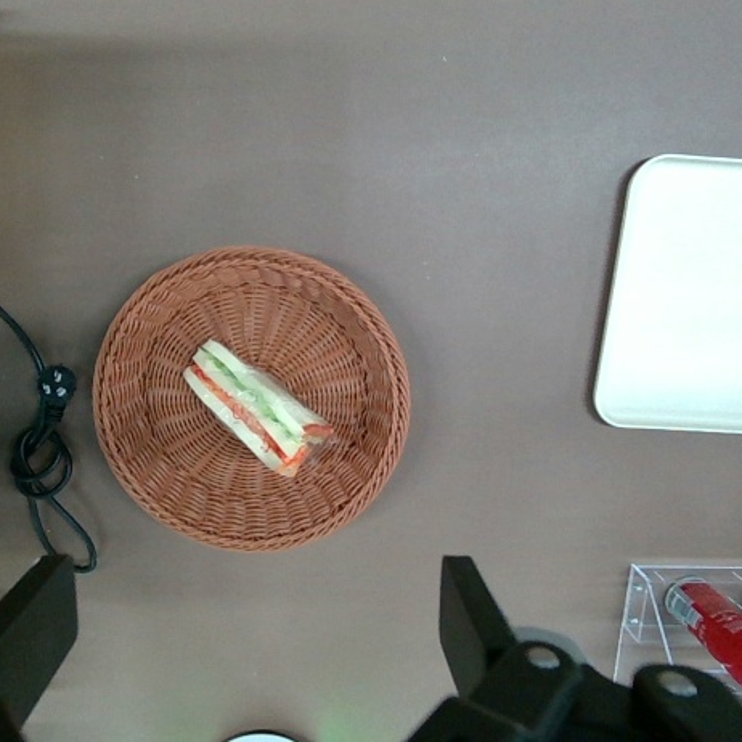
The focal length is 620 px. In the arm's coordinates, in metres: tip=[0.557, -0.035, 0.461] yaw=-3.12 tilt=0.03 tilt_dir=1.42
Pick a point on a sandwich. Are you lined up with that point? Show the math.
Sandwich: pixel (252, 405)
Spot straight below the gripper: (296, 329)
Offset right in the picture: about -0.037 m
Offset up in the picture: about -0.054 m
Picture right, in the arm's axes = (cos(yaw), sin(yaw)) = (cos(-3.12), sin(-3.12)) = (-1.000, -0.022)
Picture up, in the arm's axes = (-sin(yaw), cos(yaw)) = (0.022, -1.000)
Move = offset right * picture right + offset up * picture up = -0.037 * (-1.000, -0.022) + (-0.054) * (0.022, -1.000) = (0.036, 0.055) m
New position = tip + move = (0.557, -0.035) + (0.036, 0.055) = (0.593, 0.020) m
Length of the move = sqrt(0.036^2 + 0.055^2) = 0.066 m
Lined up (within 0.02 m)? 0.066 >= 0.02, so no
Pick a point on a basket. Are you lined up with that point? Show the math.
Basket: pixel (281, 309)
Spot straight below the gripper: (296, 329)
Offset right in the picture: about -0.014 m
Offset up in the picture: about 0.020 m
Picture right, in the arm's axes = (cos(yaw), sin(yaw)) = (cos(-3.12), sin(-3.12)) = (-1.000, -0.022)
Picture up, in the arm's axes = (-sin(yaw), cos(yaw)) = (0.022, -1.000)
Move = offset right * picture right + offset up * picture up = -0.014 * (-1.000, -0.022) + 0.020 * (0.022, -1.000) = (0.014, -0.020) m
New position = tip + move = (0.557, -0.035) + (0.014, -0.020) = (0.571, -0.055) m
Length of the move = sqrt(0.014^2 + (-0.020)^2) = 0.024 m
Lined up (within 0.02 m)? 0.024 >= 0.02, so no
